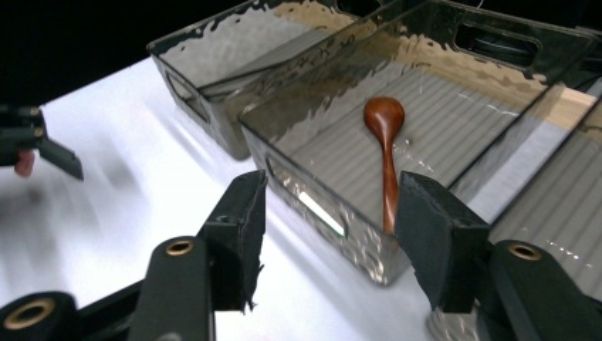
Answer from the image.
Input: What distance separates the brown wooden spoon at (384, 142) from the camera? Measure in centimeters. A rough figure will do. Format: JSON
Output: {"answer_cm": 29}
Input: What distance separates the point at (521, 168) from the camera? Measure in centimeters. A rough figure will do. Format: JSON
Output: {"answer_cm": 26}
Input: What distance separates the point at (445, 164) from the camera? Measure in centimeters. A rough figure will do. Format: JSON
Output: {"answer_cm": 28}
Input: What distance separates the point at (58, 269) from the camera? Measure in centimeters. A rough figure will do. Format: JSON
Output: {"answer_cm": 26}
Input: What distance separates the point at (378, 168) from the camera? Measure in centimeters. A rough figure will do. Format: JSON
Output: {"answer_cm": 28}
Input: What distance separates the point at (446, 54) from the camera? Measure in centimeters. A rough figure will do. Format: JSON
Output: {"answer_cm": 35}
